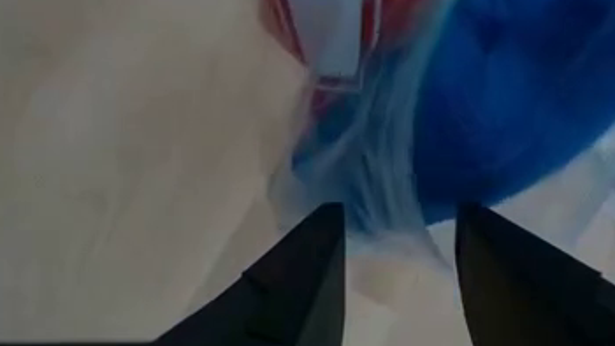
approach-axis distance from the gripper tips to the bandage at pixel (x=550, y=72): 0.5 inches
the bandage at pixel (x=550, y=72) side relative to gripper (left/right): right
wrist image vertical delta from the gripper's centerline to the bandage at pixel (x=550, y=72): 1.1 inches up
